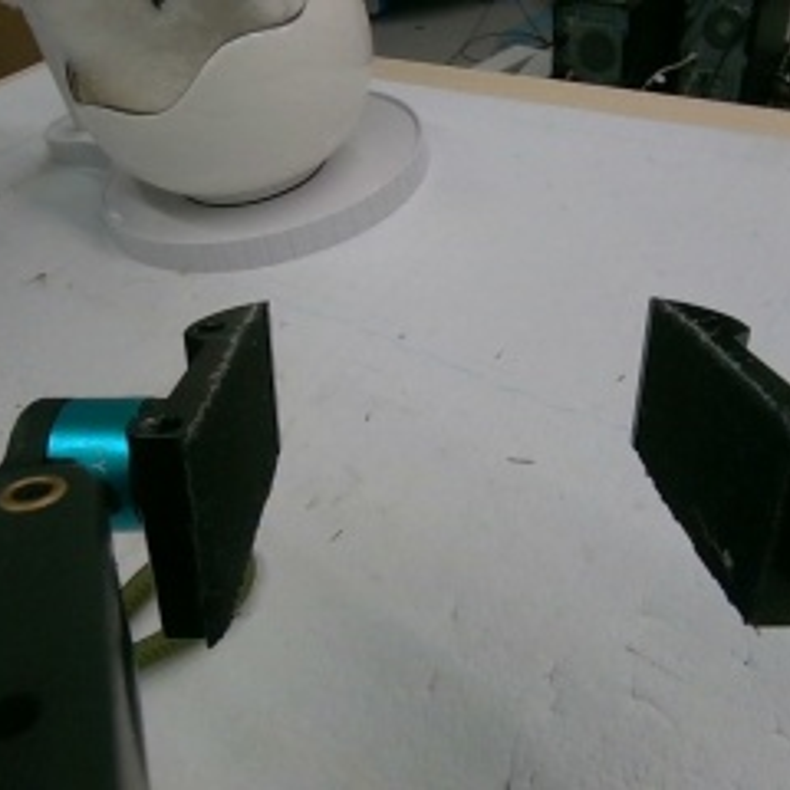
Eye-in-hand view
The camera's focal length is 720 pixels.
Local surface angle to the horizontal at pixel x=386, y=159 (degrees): 3
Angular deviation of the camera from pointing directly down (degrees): 47
